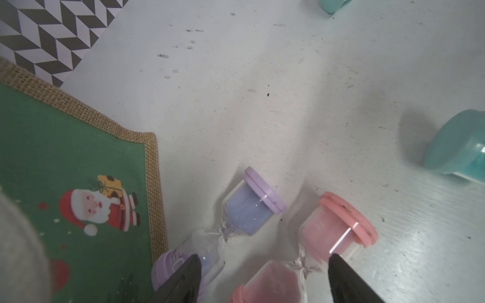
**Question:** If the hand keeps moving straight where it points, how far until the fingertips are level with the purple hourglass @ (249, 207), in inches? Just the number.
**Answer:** 1.4

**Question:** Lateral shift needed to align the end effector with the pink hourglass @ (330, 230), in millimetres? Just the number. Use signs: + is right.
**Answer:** +53

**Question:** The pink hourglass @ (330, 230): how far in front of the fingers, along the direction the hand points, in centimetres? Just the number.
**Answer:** 2.0

